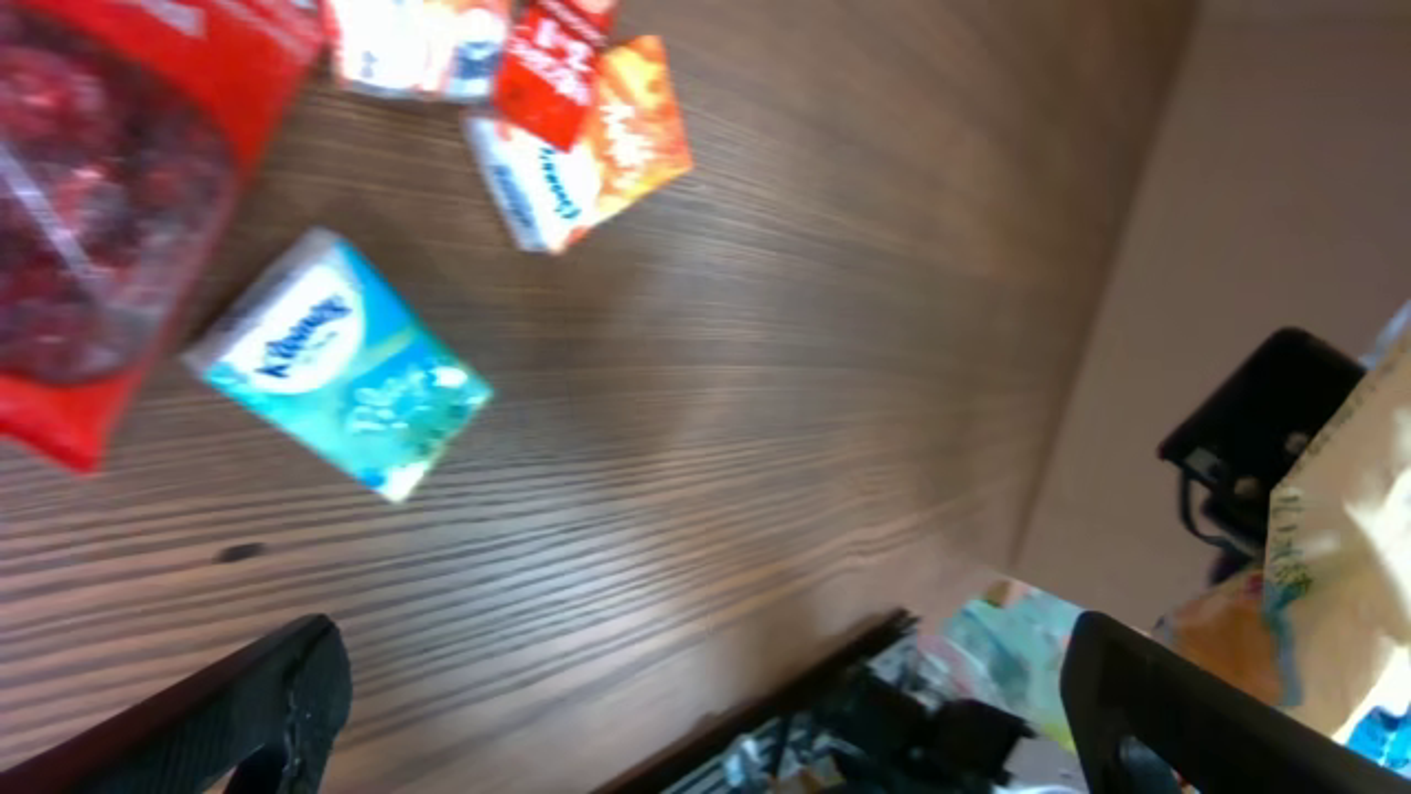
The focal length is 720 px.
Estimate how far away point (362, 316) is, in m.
0.20
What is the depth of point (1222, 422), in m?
0.26
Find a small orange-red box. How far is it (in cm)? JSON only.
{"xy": [587, 133], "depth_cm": 23.7}
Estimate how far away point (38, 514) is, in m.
0.19
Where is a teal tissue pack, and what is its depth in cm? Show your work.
Location: (342, 362)
Opposite edges: (249, 287), (435, 459)
Apparent span = sqrt((435 - 249)^2 + (459 - 287)^2) = 253 px
Physical span: about 7.3 cm
Distance = focal length * physical span / apparent span = 720 * 7.3 / 253 = 20.8 cm
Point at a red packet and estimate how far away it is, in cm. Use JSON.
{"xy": [91, 199], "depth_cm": 14.0}
